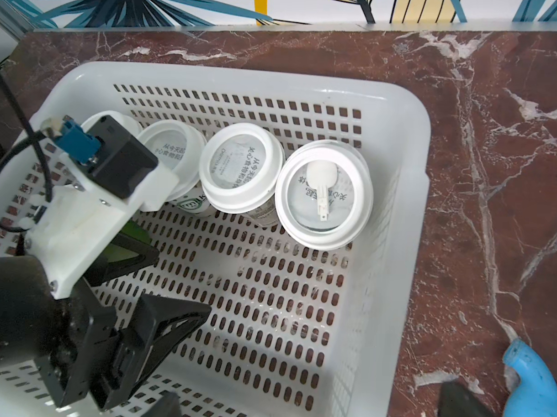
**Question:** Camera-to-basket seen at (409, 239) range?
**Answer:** Approximately 16.6 centimeters

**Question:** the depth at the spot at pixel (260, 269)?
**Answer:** Approximately 29.6 centimeters

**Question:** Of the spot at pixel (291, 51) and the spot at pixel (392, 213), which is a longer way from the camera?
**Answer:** The spot at pixel (291, 51)

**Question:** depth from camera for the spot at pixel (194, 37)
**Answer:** Approximately 47.3 centimeters

